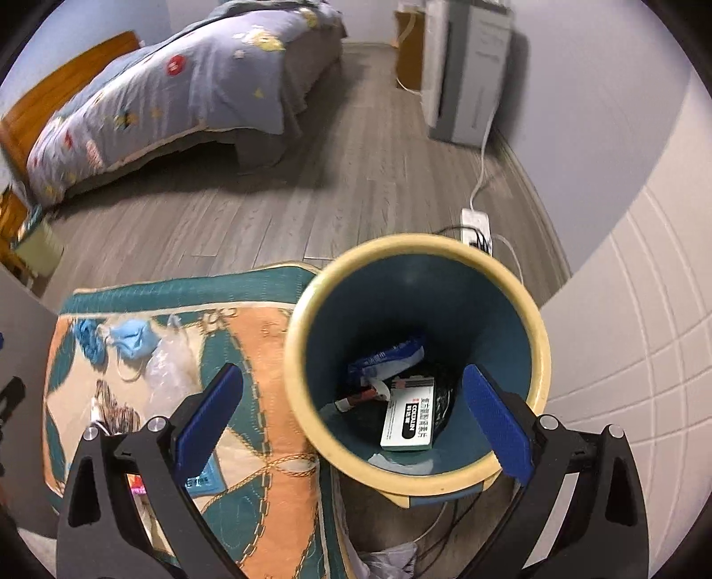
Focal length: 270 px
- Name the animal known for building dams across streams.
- The beaver
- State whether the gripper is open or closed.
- It is open.
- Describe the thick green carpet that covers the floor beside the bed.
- The floor beside the bed isn't carpeted in green; it has grey wood-look planks.
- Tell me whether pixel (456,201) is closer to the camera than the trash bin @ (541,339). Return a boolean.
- false
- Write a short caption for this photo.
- Gripper above a bin in a bedroom
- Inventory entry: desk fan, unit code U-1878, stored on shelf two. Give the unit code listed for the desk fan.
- The desk fan's unit code is U-1878.
